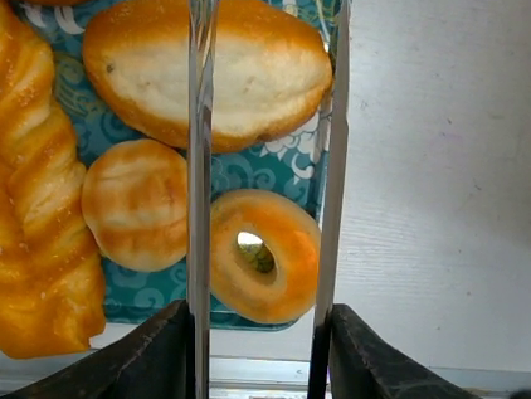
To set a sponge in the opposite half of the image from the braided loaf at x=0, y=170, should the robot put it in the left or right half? Right
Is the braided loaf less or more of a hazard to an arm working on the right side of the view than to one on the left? Less
